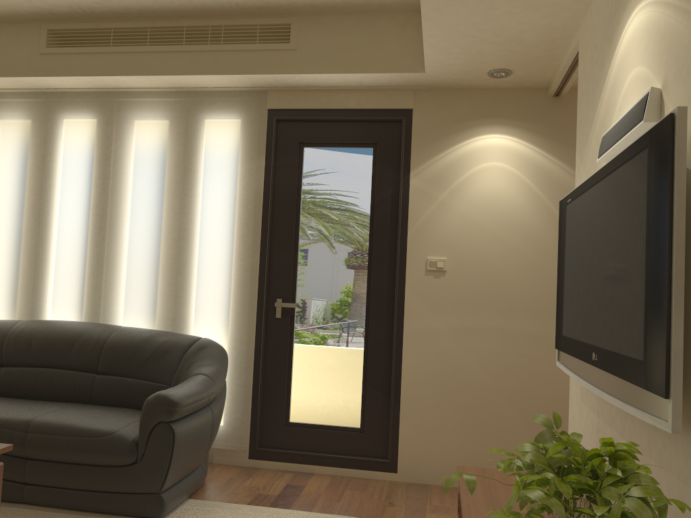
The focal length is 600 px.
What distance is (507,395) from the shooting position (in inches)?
150

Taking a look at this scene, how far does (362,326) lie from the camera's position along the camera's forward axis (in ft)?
13.3

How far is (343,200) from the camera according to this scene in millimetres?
4125

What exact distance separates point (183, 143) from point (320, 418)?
215 centimetres

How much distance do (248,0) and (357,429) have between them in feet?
9.35

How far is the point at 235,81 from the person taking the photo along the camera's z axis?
4062mm

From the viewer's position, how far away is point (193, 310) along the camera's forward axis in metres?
4.16

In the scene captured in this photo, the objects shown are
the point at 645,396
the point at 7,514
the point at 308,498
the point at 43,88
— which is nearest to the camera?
the point at 645,396

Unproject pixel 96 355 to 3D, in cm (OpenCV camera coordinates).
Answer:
(-158, 61, 381)

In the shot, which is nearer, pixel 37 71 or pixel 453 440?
pixel 453 440

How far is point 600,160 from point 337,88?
7.14 feet

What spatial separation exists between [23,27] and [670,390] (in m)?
4.54

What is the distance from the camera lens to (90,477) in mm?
3114

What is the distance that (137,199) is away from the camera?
4285 mm

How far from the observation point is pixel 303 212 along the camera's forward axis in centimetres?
416

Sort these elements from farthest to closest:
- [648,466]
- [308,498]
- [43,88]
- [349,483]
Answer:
[43,88] → [349,483] → [308,498] → [648,466]

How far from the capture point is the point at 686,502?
4.99 ft

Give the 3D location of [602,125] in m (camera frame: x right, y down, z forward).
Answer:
(1.07, -0.56, 2.49)

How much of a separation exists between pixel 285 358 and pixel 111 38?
2.49m

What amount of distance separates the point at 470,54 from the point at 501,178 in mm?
863

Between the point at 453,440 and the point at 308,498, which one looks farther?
the point at 453,440

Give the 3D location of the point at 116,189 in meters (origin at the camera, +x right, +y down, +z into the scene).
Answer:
(-1.65, -0.50, 4.32)

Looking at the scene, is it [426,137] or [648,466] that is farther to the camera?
[426,137]
